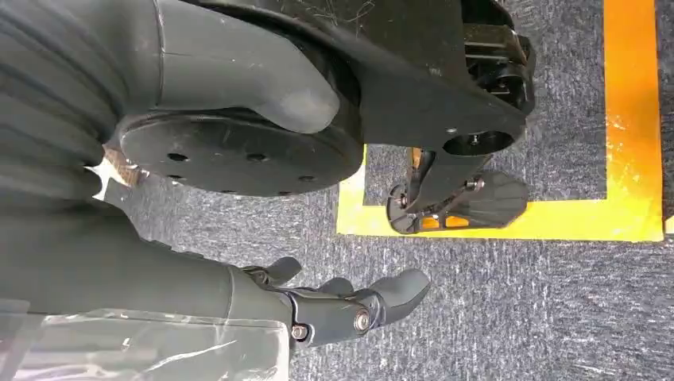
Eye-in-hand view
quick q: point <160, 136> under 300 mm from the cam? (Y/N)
Y

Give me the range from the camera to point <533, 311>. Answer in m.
Approximately 0.53 m.

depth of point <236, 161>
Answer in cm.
I'd estimate 15 cm.

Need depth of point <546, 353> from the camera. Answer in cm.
Estimated at 51 cm.

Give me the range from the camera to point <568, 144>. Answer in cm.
Roughly 55 cm.

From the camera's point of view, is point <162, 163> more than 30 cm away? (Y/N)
N

